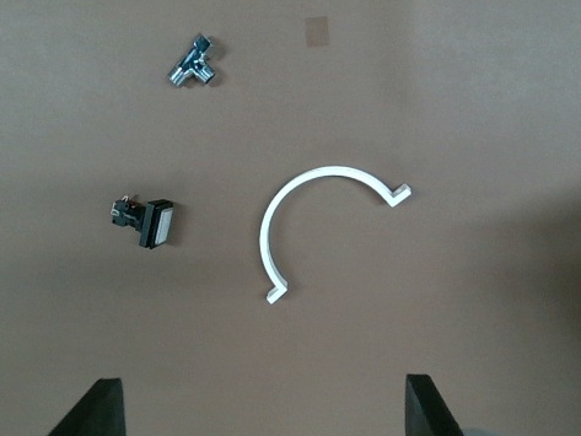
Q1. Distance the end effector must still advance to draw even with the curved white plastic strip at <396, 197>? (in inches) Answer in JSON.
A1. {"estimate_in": 13.7}

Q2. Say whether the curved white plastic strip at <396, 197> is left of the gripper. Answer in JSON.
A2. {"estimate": false}

